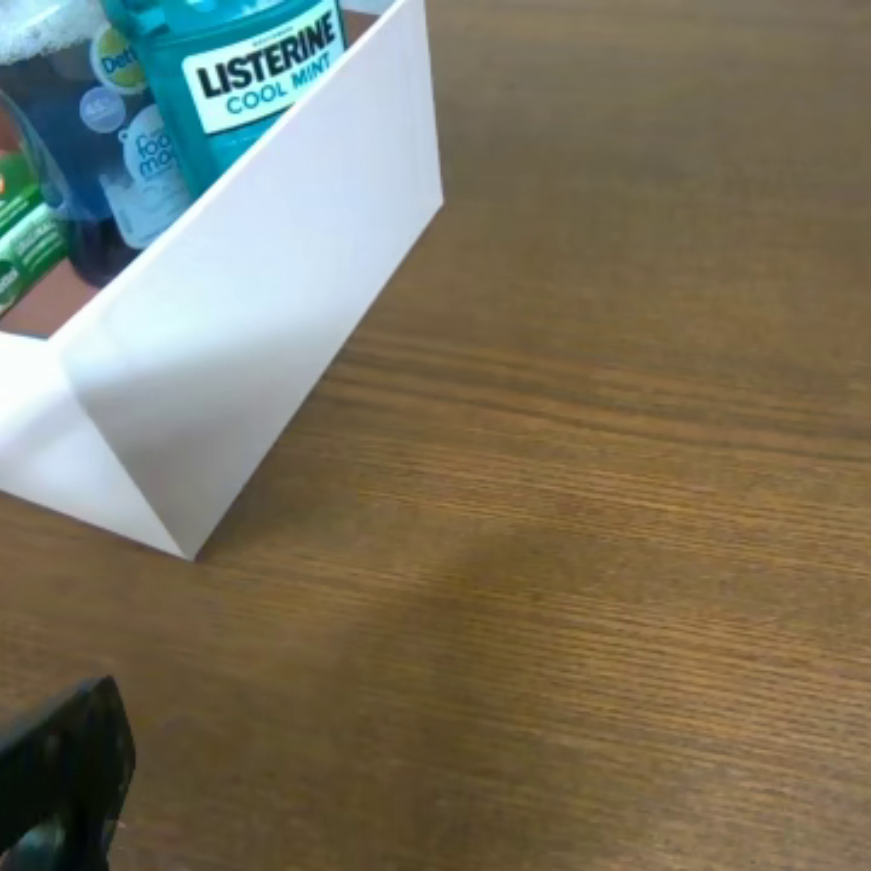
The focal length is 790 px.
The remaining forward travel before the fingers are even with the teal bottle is 7.4in.
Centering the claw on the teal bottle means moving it 3.3in left and 3.0in up.
